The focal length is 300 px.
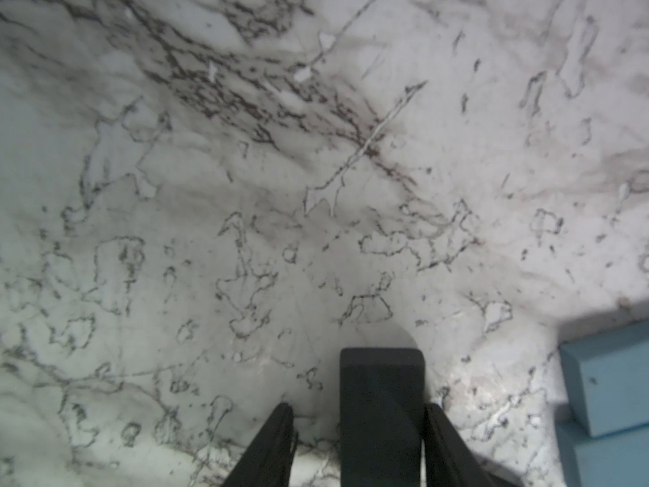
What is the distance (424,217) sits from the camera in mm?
79

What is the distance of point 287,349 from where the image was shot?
0.293 feet

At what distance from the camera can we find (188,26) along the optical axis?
7.7 cm

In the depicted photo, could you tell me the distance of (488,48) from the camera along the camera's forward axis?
7.0cm

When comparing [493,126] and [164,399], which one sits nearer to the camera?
[493,126]

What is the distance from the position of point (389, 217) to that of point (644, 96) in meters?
0.07

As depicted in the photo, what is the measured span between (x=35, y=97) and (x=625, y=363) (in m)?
0.17

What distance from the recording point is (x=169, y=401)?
0.318 ft

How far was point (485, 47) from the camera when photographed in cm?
7.0

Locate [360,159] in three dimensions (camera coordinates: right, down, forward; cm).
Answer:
(1.0, -2.1, 7.8)

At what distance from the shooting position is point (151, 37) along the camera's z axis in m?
0.08

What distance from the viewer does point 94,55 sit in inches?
3.17

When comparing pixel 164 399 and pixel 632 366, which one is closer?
pixel 632 366

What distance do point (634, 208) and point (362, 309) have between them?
0.255 feet

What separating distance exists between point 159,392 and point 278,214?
0.07 metres

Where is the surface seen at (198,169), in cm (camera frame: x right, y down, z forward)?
(-3.3, -1.8, 8.3)

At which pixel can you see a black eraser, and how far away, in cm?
[380,421], 8.3 cm

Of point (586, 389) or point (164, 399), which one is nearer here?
point (586, 389)
